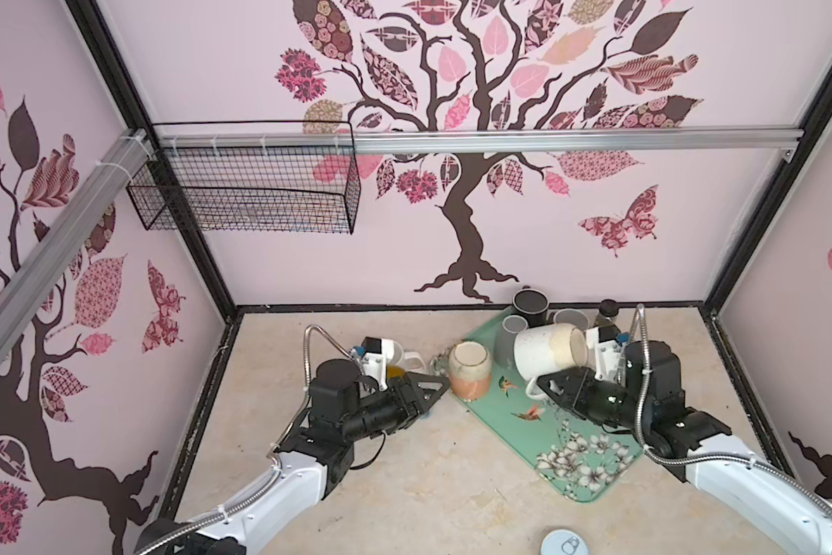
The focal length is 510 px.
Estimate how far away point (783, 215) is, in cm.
104.6
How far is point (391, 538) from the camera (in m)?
0.886
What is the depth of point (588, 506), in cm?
91.6
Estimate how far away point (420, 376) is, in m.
0.769
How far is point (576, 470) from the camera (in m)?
0.960
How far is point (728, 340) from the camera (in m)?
1.237
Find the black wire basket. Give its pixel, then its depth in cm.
(221, 167), 95.0 cm
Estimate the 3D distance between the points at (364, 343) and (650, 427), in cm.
42.7
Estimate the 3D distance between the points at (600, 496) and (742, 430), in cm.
34.4
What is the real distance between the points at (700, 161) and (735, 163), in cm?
7.6
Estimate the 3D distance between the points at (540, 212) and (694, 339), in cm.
46.8
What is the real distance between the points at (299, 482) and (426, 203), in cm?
69.1
